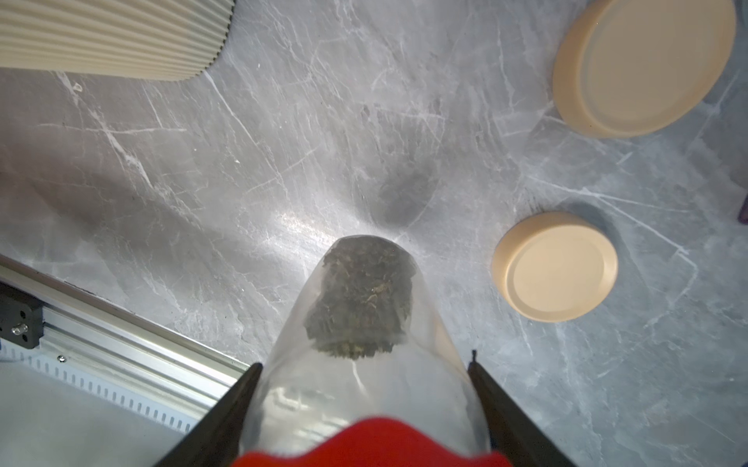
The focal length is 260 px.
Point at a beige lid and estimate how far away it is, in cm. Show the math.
Location: (554, 267)
Edge pixels: (513, 226), (595, 307)
Apparent span = √((595 − 513)² + (307 − 226)²) = 115 px
Real span ≈ 8.6 cm
Depth = focal length × real span / apparent span = 260 × 8.6 / 115 = 19.4 cm
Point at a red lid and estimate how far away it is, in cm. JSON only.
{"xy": [372, 445], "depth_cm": 5.5}
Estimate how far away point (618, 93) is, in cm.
15.8
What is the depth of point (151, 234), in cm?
25.0
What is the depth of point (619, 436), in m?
0.275
